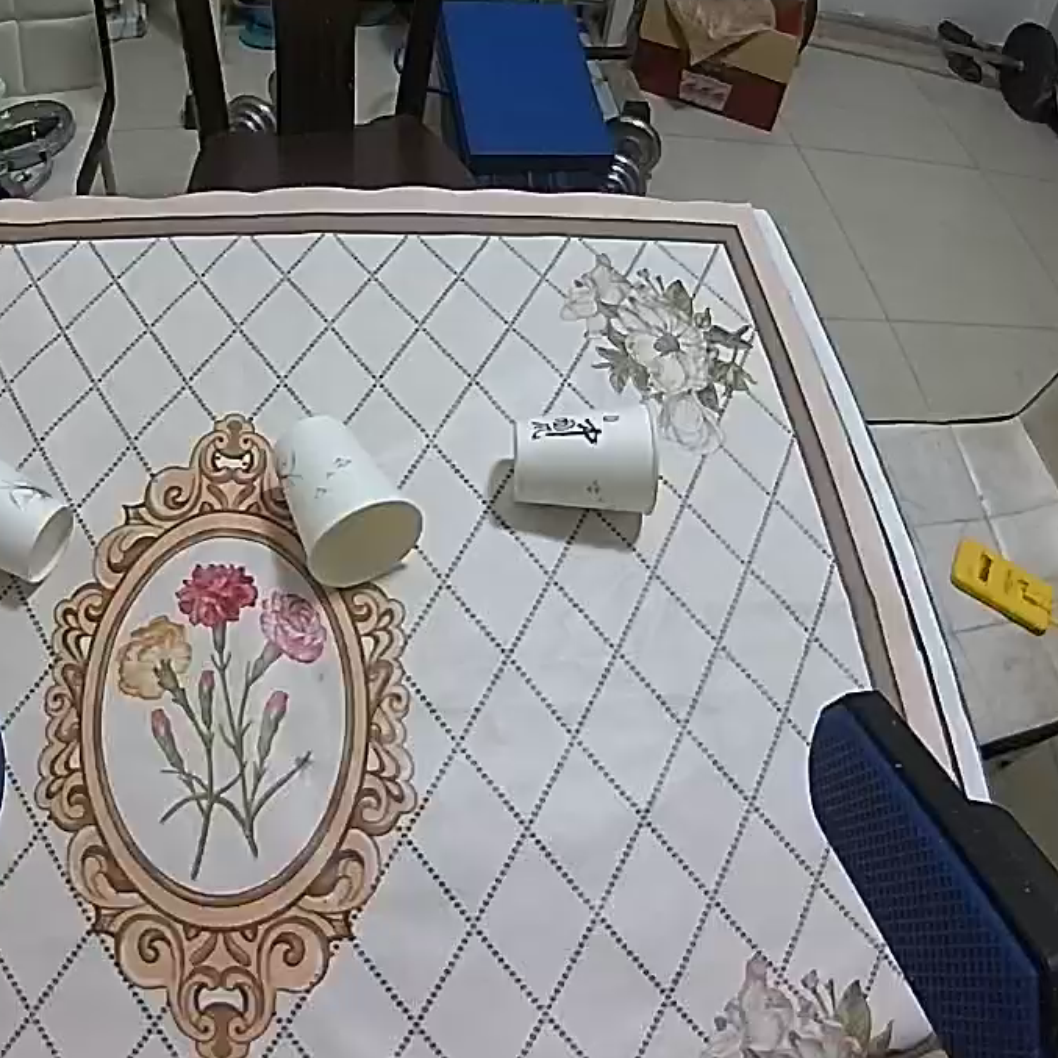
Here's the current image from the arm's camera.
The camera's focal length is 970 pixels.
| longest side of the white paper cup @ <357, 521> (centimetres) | 10.4 |
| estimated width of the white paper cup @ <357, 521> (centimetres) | 6.0 |
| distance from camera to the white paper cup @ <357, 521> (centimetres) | 54.5 |
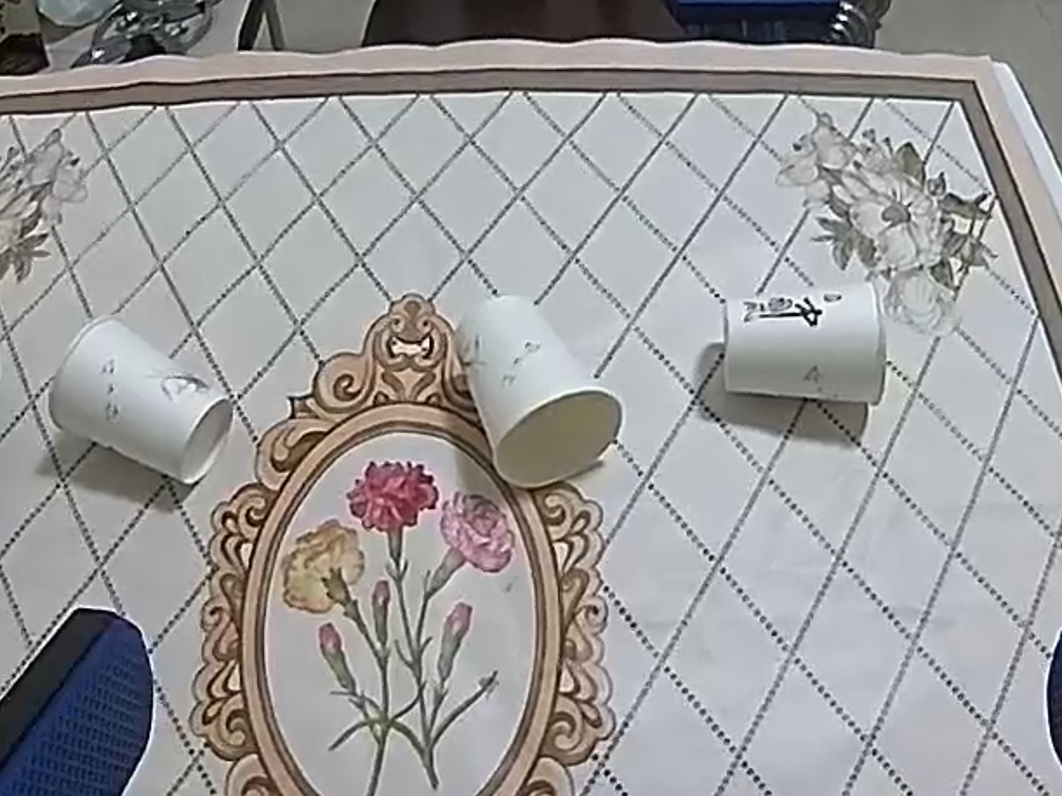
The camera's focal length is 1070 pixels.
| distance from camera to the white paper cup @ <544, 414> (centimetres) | 54.1 |
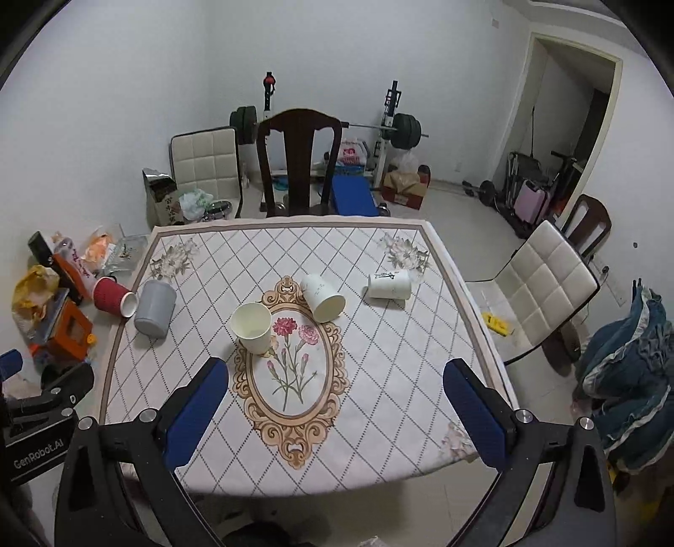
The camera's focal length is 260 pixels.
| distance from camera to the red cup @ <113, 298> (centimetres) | 43.6 |
